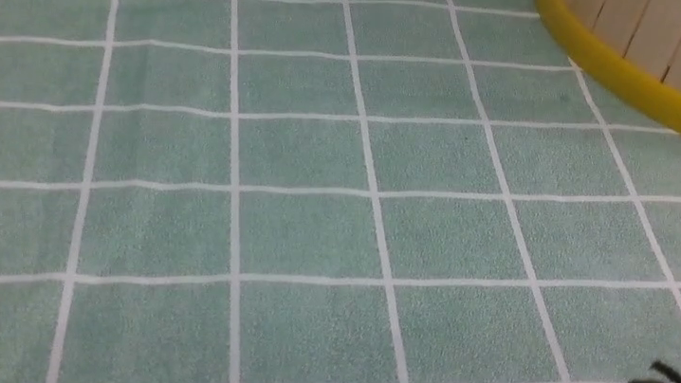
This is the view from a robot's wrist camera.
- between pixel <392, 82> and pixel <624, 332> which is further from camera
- pixel <392, 82>
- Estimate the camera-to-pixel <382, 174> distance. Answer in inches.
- 11.9 inches
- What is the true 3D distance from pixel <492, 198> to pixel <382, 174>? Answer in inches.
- 1.6 inches
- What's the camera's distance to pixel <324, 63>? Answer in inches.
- 13.7 inches
